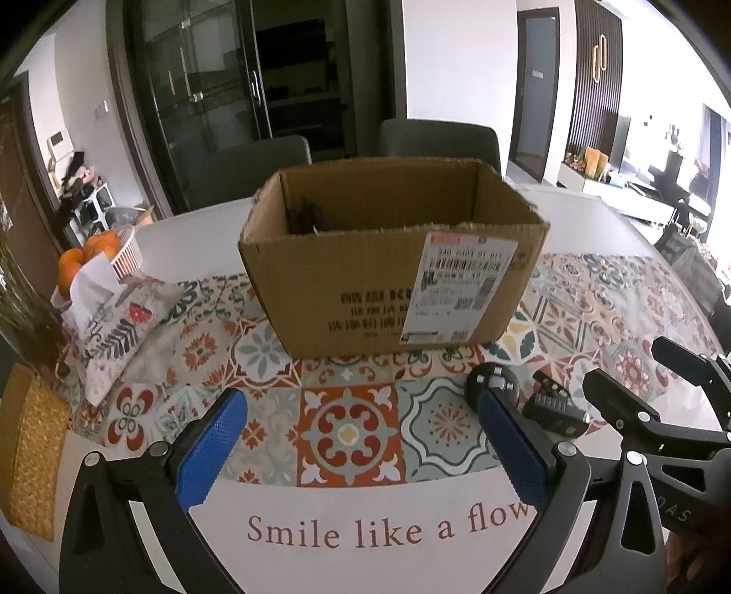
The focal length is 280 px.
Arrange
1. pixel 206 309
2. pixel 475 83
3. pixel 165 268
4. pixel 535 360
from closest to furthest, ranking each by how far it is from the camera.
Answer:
pixel 535 360
pixel 206 309
pixel 165 268
pixel 475 83

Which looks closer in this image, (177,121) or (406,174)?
(406,174)

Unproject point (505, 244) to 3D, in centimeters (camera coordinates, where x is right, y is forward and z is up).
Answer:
(10.6, 18.5, 4.9)

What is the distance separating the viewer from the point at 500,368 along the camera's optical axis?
0.787 ft

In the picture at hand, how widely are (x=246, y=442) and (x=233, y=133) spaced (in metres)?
1.60

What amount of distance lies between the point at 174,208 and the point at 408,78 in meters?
1.61

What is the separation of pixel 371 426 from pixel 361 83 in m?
1.62

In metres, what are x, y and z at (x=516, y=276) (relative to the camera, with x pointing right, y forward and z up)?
(0.130, 0.210, 0.029)

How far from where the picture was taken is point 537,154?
261.4 centimetres

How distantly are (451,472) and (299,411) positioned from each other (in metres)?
0.15

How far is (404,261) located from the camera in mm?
197

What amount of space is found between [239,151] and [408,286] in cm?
64.6

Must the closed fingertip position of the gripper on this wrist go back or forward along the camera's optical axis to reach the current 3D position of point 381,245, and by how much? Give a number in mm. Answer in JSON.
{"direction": "forward", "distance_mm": 55}

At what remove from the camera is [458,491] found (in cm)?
19.3

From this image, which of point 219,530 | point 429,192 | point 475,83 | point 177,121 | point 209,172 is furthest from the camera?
point 177,121

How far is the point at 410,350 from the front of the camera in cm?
28.7

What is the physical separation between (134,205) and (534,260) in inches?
80.52

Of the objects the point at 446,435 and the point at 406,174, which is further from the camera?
the point at 406,174

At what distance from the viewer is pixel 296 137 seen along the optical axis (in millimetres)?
586

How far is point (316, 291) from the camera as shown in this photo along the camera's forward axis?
21.6 centimetres

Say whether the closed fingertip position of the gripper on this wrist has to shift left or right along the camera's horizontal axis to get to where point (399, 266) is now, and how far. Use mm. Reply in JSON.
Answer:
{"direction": "right", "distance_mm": 27}

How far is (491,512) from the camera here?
174 millimetres

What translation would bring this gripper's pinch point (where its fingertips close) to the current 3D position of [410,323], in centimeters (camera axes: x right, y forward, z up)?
(4.4, 12.1, 2.3)

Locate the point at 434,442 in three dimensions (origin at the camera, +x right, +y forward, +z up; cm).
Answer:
(6.5, 22.6, -11.7)

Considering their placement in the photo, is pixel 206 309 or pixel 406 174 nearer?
pixel 406 174

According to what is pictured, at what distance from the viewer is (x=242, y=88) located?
40.22 inches

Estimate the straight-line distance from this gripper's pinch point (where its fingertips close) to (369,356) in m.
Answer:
0.16
